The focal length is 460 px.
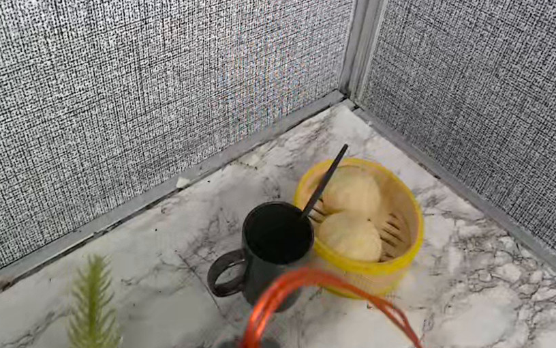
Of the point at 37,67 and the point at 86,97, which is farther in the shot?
the point at 86,97

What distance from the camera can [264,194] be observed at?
669 millimetres

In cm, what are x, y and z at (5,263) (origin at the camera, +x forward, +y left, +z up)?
(57.1, 34.7, -10.4)

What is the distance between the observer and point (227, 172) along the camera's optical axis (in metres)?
0.685

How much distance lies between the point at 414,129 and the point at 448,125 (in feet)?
0.221

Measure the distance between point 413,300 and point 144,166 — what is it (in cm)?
38.8

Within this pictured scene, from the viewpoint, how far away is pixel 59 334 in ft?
1.670

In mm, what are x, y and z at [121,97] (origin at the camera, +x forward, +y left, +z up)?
(554, 197, 91)

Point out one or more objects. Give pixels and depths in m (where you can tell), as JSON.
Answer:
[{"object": "yellow basket", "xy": [366, 272], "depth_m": 0.548}, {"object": "black mug", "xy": [271, 247]}]

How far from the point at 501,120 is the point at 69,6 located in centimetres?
60.6

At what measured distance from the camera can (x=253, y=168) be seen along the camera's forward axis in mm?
694

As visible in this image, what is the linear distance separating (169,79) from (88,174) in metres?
0.158

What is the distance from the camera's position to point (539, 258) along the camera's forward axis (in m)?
0.671

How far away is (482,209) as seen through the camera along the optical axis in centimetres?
75.2

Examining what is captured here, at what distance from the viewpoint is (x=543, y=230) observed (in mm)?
734

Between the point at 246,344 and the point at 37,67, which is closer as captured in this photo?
the point at 246,344

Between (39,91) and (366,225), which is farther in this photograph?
(366,225)

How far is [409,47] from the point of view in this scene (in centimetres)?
75.5
